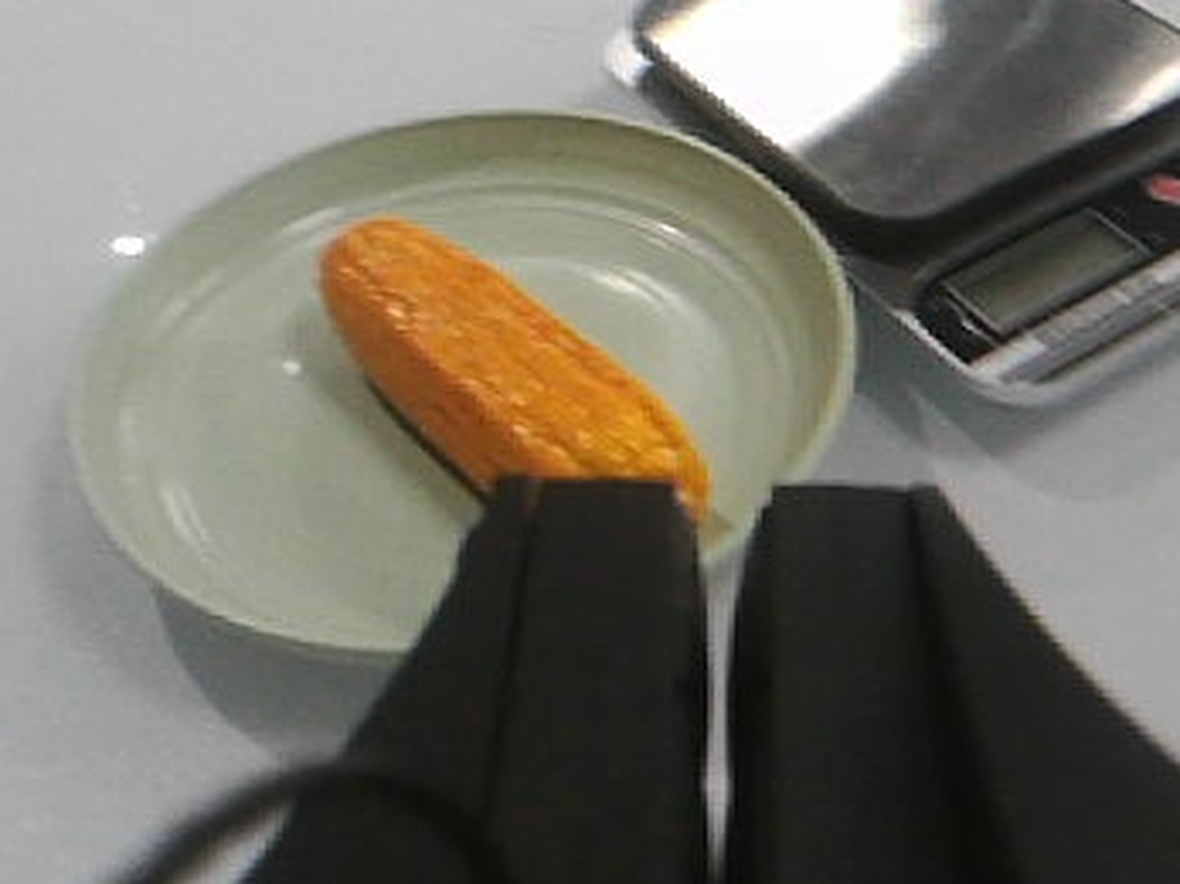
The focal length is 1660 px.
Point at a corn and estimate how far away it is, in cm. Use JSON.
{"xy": [481, 365], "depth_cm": 39.6}
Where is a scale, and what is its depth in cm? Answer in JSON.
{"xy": [1025, 161], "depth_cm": 46.2}
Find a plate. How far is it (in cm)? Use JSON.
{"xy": [246, 460], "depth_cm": 42.5}
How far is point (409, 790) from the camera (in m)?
0.080
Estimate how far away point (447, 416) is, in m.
0.399
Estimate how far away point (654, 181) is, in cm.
49.2
